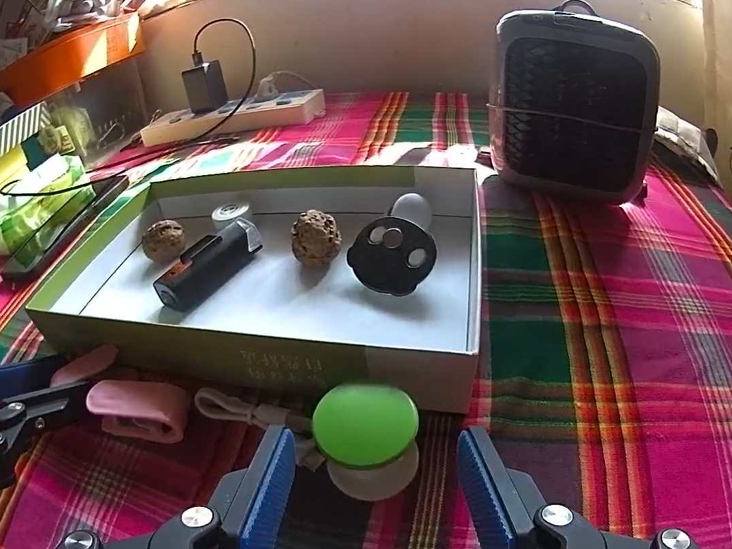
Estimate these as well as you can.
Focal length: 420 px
From the viewpoint of someone standing in front of the camera but facing away from the lens, on which side, right or left, does the dark phone at [15, 275] sit relative to the walnut at [316, 237]? Left
If the camera were level and pointing due south, would the dark phone at [15, 275] be toward the east or west? East
